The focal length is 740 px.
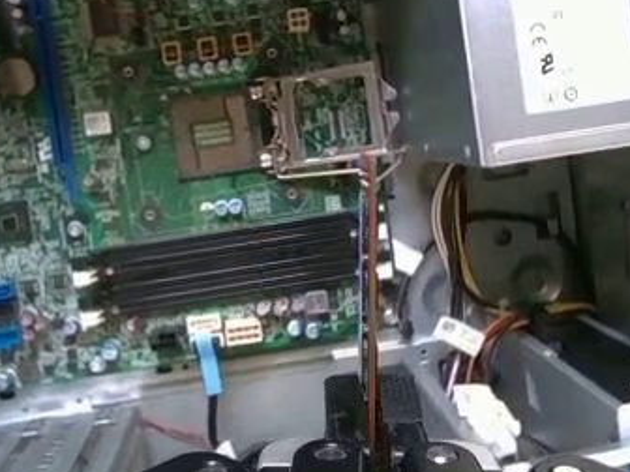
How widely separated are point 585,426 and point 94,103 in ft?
0.899

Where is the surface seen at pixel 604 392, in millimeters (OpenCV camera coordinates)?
(110, 59, 287)

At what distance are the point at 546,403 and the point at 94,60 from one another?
0.902ft

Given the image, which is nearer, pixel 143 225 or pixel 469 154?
pixel 469 154

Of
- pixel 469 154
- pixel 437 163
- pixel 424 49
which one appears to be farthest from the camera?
pixel 437 163

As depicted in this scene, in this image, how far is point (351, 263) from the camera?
0.394 m

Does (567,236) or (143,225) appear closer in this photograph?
(143,225)

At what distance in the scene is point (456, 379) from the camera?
39.6 centimetres

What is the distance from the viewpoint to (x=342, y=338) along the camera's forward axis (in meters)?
0.411

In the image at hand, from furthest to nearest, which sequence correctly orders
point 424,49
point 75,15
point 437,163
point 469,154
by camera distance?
point 437,163, point 75,15, point 424,49, point 469,154

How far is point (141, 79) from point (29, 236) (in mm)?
100

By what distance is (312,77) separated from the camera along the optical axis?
37.1 cm

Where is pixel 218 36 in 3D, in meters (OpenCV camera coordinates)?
(-0.050, -0.104, 0.377)

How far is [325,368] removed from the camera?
0.418m

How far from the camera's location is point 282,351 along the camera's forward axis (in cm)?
41.1

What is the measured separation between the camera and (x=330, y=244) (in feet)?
1.286

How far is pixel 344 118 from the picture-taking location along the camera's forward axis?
38.8 cm

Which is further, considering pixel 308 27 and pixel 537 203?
pixel 537 203

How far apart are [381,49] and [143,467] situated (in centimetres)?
25.2

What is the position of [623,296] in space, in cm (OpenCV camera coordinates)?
(14.8, 2.9, 35.8)

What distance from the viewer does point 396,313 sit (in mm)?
404

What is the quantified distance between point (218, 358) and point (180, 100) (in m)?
0.139

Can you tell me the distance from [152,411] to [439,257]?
7.10 inches
